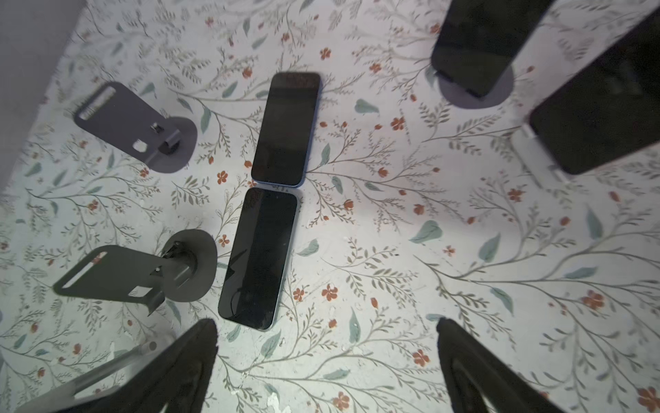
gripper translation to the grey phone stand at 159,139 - 208 mm to the left, then 21 mm up, then 230 mm forward
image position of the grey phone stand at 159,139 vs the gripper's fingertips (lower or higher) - higher
